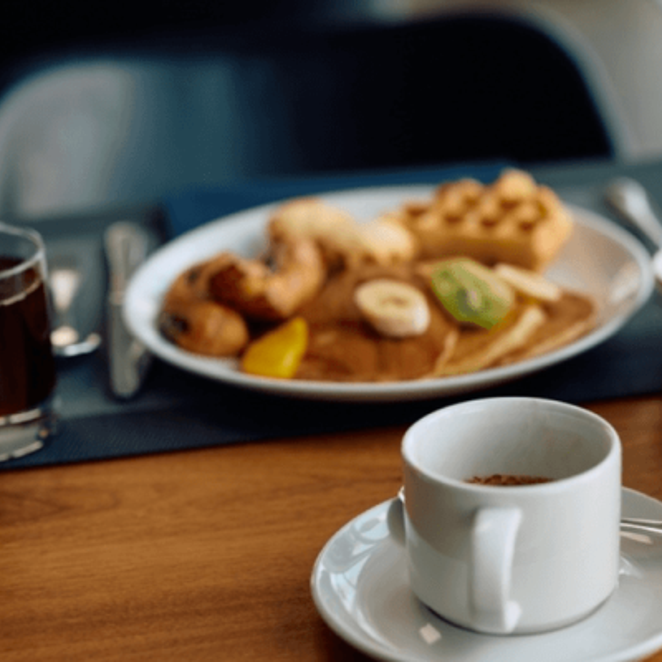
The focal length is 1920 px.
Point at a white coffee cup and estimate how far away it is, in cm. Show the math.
Location: (513, 522)
Edges: (505, 398), (517, 633)
Apparent span = √((517 − 505)² + (633 − 398)²) = 235 px
Actual span ≈ 8.9 cm
Distance from the camera = focal length × actual span ÷ apparent span = 1920 × 8.9 ÷ 235 = 72.7 cm
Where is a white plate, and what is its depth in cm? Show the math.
Location: (247, 235)
Edges: (123, 305), (649, 290)
Apparent span = √((649 − 123)² + (305 − 290)²) = 526 px
Actual span ≈ 30.8 cm
Distance from the camera = focal length × actual span ÷ apparent span = 1920 × 30.8 ÷ 526 = 112.4 cm
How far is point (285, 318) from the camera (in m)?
1.03
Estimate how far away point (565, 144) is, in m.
1.51
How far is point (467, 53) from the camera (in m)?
1.53
